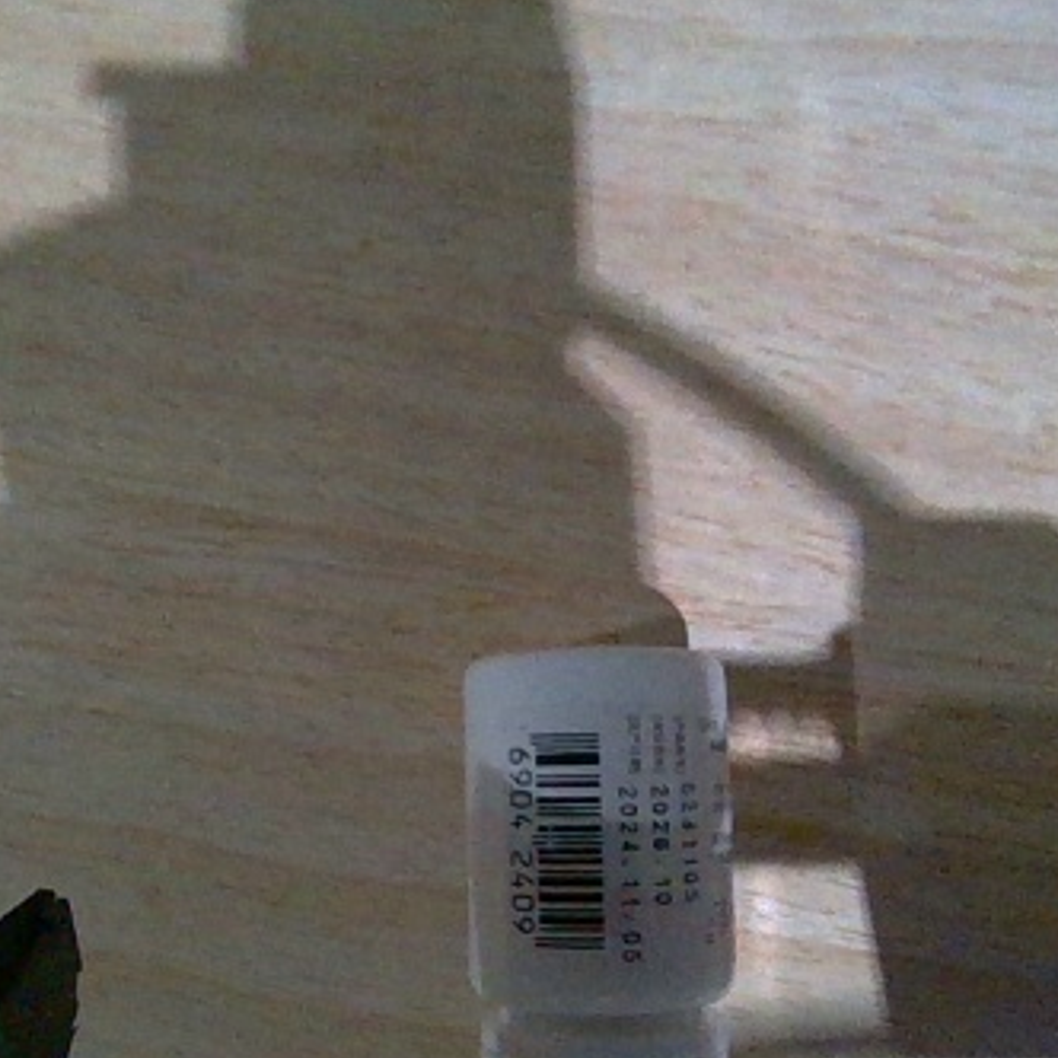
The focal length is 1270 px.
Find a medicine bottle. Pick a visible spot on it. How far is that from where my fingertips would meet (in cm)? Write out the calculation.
Where the fingertips would meet: pixel (581, 944), depth ≈ 10.0 cm
Medicine bottle: pixel (603, 919), depth ≈ 12.9 cm
Forward = object depth − fingertip depth = 12.9 − 10.0 = 2.9 cm
Right of the fingertips ≈ 0.4 cm
Down from the fingertips ≈ 0.4 cm
Straight-line distance = √(forward² + right² + down²) = √(2.9² + 0.4² + 0.4²) = 3.0 cm
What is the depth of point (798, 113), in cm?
17.0
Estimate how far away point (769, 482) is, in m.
0.164
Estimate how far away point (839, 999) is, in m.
0.156
